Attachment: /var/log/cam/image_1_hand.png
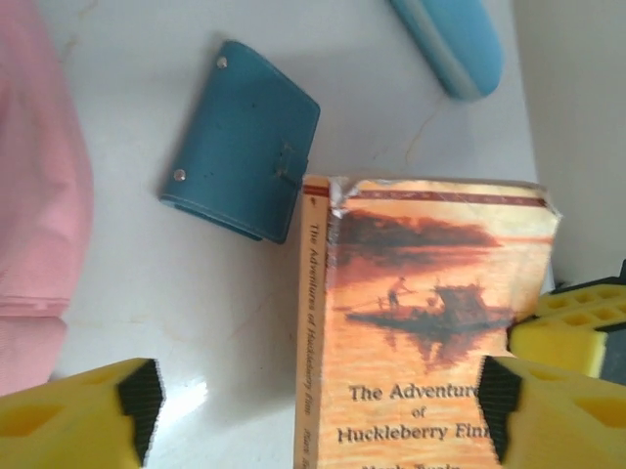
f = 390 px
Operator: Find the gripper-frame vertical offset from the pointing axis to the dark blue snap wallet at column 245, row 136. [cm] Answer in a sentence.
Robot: Jog 2.5 cm up.
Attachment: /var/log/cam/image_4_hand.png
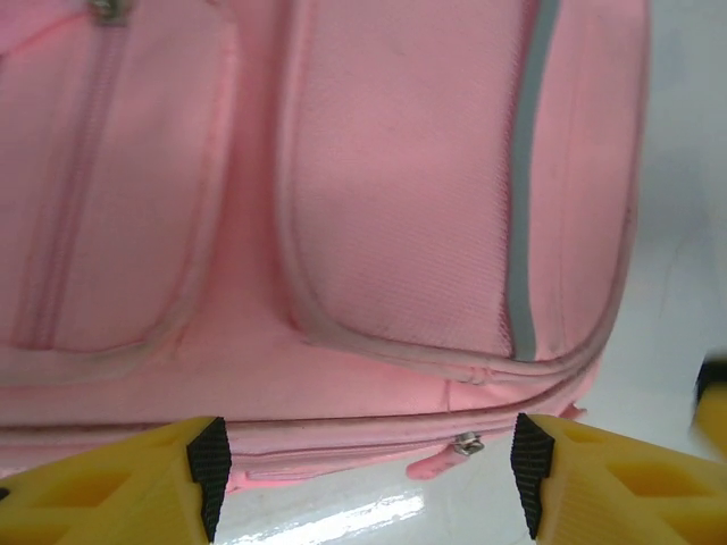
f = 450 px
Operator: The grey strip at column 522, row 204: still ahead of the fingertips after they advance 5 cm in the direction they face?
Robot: yes
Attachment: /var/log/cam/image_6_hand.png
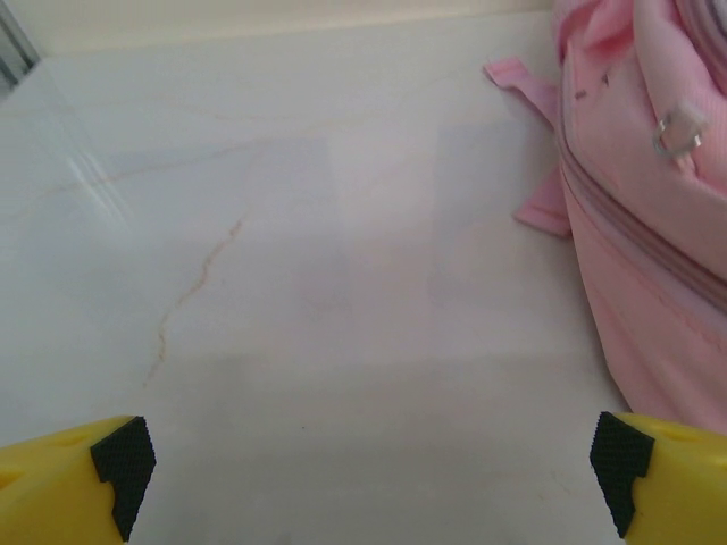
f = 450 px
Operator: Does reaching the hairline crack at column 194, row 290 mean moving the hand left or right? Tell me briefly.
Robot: Left, that's it.
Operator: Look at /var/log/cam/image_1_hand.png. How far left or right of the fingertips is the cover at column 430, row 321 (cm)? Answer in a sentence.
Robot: That's 5.4 cm right.
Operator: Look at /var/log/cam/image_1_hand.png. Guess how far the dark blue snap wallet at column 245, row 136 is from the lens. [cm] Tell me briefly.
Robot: Roughly 22.8 cm from the viewpoint.
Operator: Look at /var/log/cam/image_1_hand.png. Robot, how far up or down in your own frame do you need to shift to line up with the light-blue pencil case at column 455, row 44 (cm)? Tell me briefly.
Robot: Around 7.7 cm up, I think.
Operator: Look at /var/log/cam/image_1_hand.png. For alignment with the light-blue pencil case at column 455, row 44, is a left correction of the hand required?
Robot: no
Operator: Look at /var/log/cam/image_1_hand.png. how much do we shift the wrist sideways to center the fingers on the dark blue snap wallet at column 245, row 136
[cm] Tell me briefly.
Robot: Approximately 4.3 cm left.
